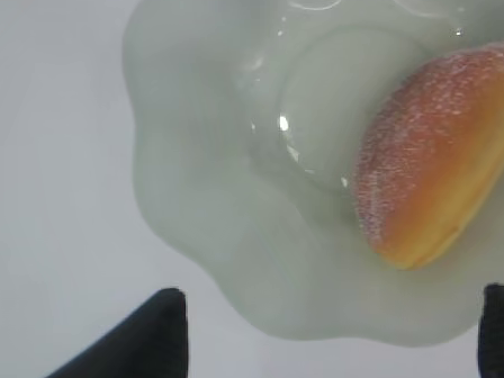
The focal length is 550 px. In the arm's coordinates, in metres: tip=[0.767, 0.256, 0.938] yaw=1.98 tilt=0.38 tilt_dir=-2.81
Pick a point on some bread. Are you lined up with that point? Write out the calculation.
Bread: at (439, 145)
Where the gripper would land: (320, 244)
Offset right in the image ≈ 0.048 m
Offset up in the image ≈ 0.047 m
Image right, in the arm's axes = (cos(yaw), sin(yaw)) = (cos(1.98), sin(1.98)) = (-0.398, 0.917)
Image up, in the arm's axes = (-sin(yaw), cos(yaw)) = (-0.917, -0.398)
Move = offset right × image right + offset up × image up = 0.048 × (-0.398, 0.917) + 0.047 × (-0.917, -0.398) = (-0.062, 0.025) m
New position = tip + move = (0.767, 0.256) + (-0.062, 0.025) = (0.705, 0.281) m
Length of the move = √((-0.062)² + 0.025²) = 0.067 m
Lined up (within 0.02 m)? 0.067 ≥ 0.02, so no
